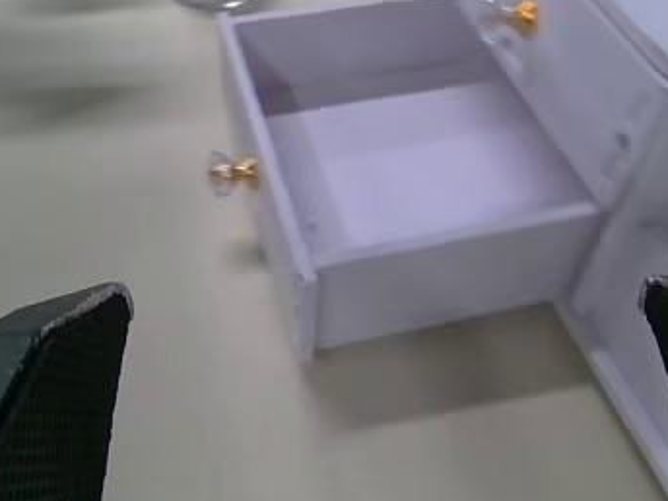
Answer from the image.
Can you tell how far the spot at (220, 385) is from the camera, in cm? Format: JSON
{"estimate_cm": 26.5}
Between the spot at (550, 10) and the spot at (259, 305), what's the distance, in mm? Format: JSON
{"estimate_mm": 149}
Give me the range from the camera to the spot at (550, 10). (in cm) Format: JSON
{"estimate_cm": 26.5}
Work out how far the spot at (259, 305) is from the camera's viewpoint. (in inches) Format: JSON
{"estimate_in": 11.4}
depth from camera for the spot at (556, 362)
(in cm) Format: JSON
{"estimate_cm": 28.3}
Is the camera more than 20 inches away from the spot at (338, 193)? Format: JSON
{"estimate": false}
